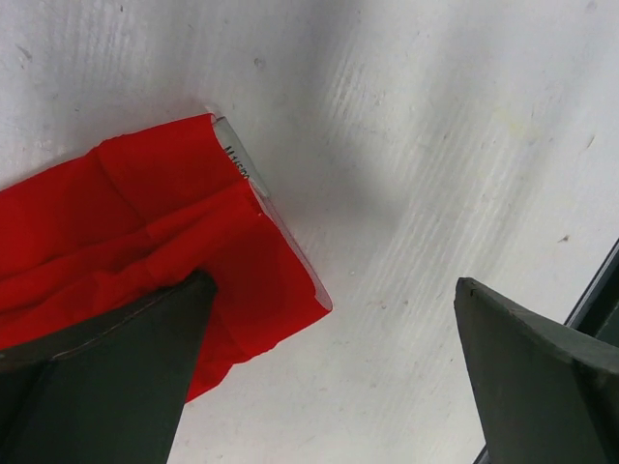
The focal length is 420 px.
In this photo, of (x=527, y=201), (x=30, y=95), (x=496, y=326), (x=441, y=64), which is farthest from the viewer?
(x=527, y=201)

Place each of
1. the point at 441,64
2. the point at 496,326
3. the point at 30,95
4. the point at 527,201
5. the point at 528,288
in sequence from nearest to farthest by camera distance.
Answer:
the point at 496,326 → the point at 30,95 → the point at 441,64 → the point at 527,201 → the point at 528,288

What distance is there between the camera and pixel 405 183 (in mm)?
167

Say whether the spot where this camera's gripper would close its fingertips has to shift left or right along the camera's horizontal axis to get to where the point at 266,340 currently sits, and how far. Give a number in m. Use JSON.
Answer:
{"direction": "left", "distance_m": 0.023}

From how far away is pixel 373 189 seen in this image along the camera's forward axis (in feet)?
0.542

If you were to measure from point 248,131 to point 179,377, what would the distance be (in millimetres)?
81

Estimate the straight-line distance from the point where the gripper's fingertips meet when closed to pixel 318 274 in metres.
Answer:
0.027

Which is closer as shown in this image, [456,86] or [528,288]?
[456,86]

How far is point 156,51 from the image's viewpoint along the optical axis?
0.421 ft

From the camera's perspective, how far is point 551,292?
0.217 meters

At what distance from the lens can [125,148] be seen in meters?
0.129

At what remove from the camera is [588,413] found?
0.204 feet

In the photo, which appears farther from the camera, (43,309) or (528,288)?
(528,288)

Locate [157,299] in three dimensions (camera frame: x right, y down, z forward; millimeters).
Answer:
(-41, 18, 118)

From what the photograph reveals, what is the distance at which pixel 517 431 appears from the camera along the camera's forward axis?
0.292 ft

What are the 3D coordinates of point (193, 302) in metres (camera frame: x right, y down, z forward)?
(-0.036, 0.022, 0.136)

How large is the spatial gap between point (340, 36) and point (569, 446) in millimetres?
128

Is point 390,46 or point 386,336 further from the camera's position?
point 386,336

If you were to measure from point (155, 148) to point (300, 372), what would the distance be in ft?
0.399

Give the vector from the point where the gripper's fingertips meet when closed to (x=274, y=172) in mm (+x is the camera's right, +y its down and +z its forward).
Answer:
(-20, -40, 4)

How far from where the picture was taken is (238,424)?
203mm

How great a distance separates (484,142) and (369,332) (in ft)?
0.327

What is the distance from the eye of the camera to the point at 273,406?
0.203m

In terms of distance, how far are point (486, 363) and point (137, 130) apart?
4.95 inches

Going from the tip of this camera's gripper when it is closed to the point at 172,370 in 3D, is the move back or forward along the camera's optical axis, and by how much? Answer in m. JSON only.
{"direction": "back", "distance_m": 0.028}

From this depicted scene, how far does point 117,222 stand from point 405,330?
0.447ft

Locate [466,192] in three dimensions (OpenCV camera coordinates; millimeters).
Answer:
(68, -17, 176)
